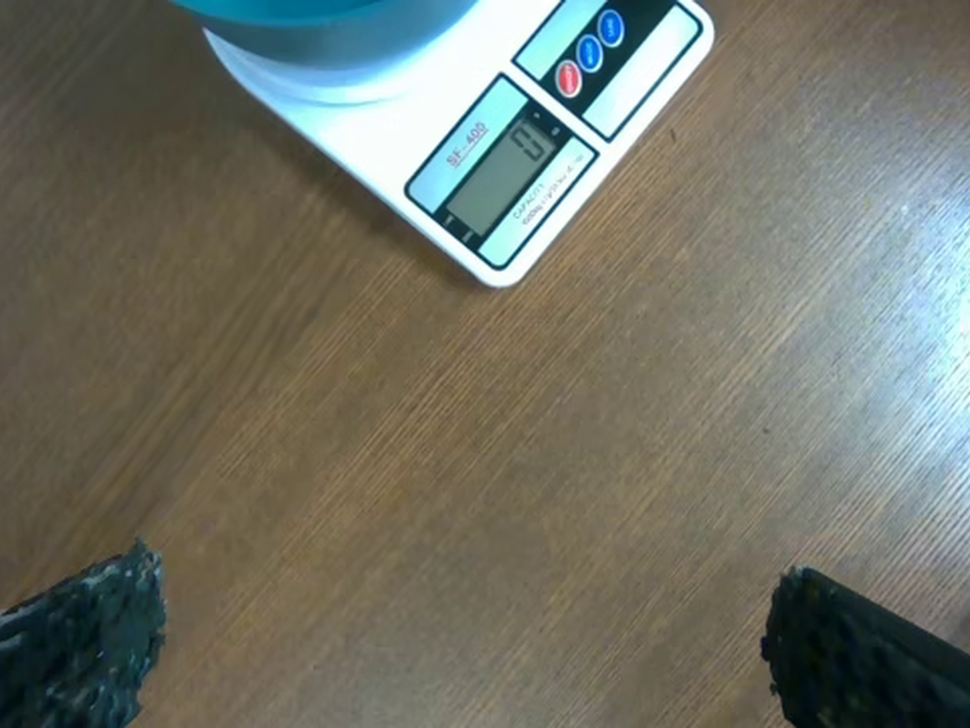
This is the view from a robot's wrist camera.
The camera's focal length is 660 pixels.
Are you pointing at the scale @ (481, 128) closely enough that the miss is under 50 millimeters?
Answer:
yes
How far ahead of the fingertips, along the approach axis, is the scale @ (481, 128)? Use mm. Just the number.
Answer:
228
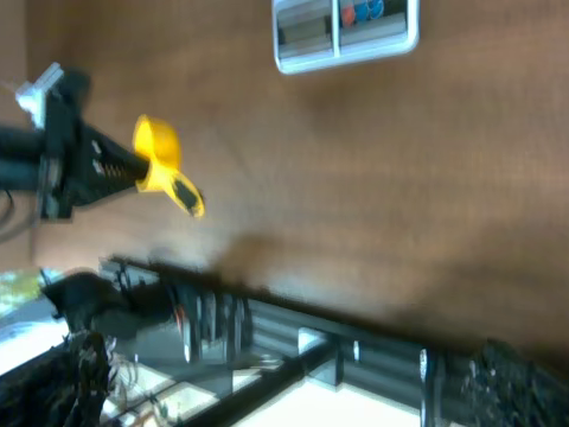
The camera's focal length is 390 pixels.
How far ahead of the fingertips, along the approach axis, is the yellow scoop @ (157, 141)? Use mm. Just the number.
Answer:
264
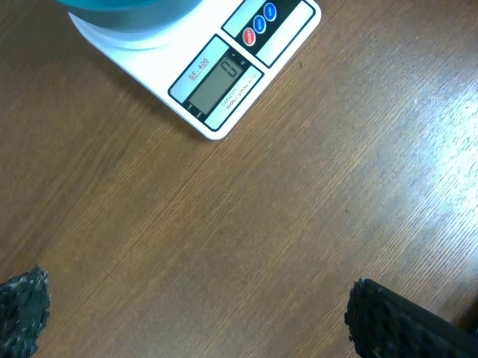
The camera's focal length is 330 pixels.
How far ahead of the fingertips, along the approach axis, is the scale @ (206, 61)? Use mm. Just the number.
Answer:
228
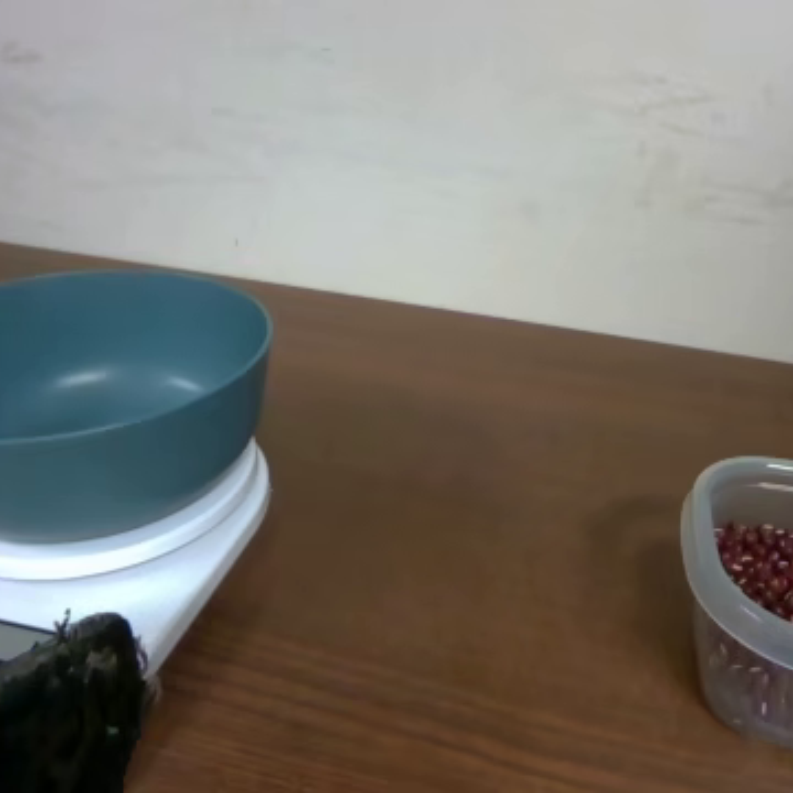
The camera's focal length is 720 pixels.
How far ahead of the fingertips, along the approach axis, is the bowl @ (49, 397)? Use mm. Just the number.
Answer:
263
